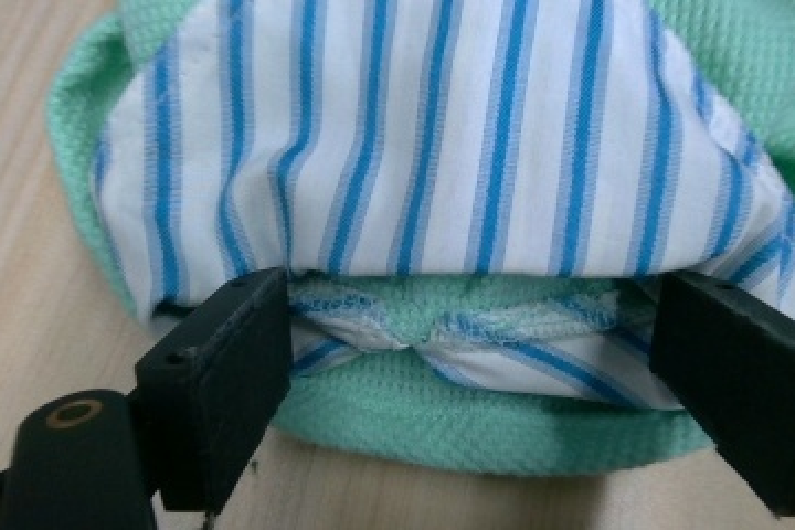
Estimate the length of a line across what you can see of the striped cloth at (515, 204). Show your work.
Physical size ≈ 12.6 cm
Edges: (98, 204), (793, 204)
Size in pixels = 793 - 98 = 695 px
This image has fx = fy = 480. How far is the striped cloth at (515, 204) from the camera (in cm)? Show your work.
Depth = focal length · physical size / size in pixels = 480 · 12.6 / 695 = 8.7 cm
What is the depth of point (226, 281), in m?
0.08
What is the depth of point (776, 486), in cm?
6.4
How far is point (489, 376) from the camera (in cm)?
9.0
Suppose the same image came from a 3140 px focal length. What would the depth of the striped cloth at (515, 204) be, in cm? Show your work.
Depth = focal length · physical size / size in pixels = 3140 · 12.6 / 695 = 56.9 cm
